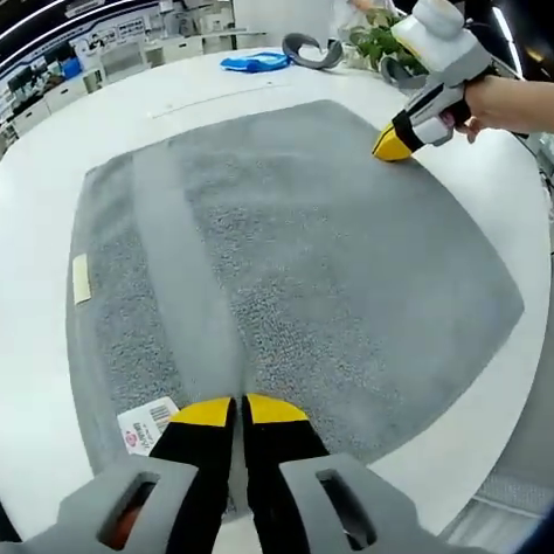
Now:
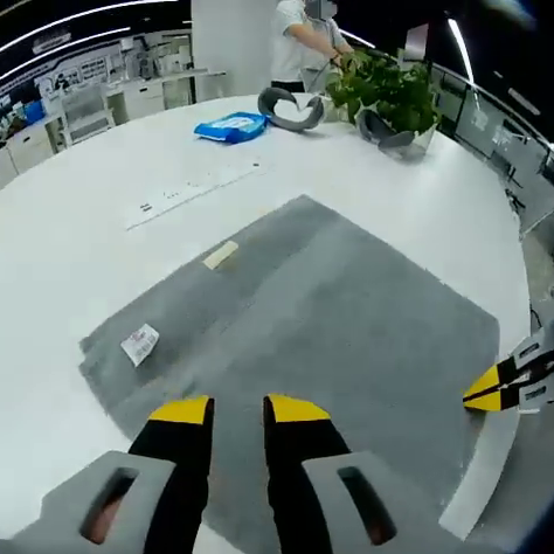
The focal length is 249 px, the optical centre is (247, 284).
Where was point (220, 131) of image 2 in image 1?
[242, 62]
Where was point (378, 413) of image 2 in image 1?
[349, 239]
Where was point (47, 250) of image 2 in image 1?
[79, 143]
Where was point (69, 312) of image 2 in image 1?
[88, 170]
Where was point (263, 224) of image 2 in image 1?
[263, 112]
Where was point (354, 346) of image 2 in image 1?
[329, 184]
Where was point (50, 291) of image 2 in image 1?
[77, 163]
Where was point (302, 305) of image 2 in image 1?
[282, 153]
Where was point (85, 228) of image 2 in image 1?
[115, 125]
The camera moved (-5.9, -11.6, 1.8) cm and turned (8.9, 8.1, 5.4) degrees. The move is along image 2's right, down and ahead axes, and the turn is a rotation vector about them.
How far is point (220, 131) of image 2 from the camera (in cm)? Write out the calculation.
In image 1: (242, 62)
Lens distortion: too large to triangulate
Depth ≈ 44.9 cm
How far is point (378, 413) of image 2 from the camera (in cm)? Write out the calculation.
In image 1: (349, 239)
Lens distortion: too large to triangulate
Depth ≈ 16.3 cm
